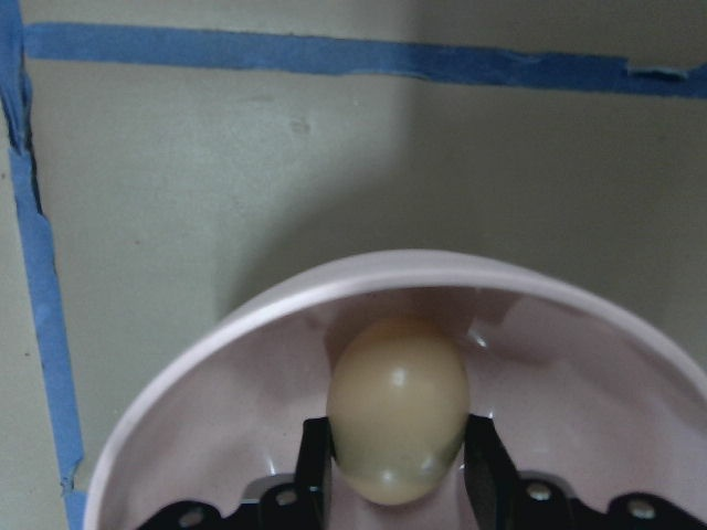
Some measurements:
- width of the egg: 0.040 meters
